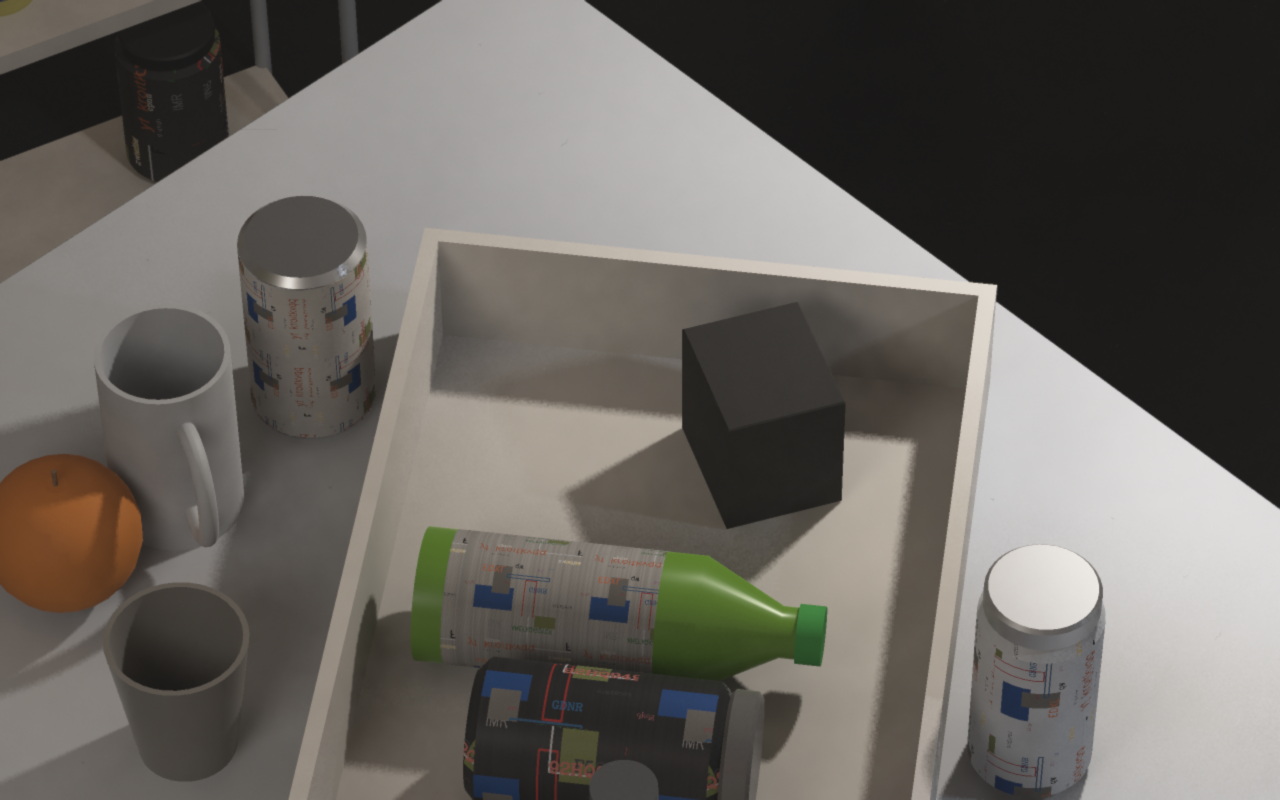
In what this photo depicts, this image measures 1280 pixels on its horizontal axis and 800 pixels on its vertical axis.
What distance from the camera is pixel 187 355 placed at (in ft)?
8.357

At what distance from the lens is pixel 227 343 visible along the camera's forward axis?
2506mm

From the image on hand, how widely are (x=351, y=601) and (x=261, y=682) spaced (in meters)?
0.090

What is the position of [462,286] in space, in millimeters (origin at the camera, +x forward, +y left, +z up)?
(2628, 93, 60)

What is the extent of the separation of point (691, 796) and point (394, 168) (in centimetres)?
50.1

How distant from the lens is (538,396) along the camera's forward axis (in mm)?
2629

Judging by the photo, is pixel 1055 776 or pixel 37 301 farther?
pixel 37 301

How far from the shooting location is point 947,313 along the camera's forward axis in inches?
102.00

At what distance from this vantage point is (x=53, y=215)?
13.060ft

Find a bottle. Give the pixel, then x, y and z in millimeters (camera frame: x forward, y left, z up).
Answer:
(598, 608), at (2452, 20, -102)

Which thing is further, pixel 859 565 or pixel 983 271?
pixel 983 271

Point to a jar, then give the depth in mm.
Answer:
(601, 722), 2394 mm

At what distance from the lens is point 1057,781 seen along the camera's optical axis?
244.1cm

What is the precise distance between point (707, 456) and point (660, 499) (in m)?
0.035

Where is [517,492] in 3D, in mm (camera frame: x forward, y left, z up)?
(2584, 63, -48)

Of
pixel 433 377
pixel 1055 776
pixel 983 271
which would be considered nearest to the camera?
pixel 1055 776

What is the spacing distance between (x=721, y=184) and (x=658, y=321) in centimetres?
13.9

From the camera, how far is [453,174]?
2.743m

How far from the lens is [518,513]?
2574mm
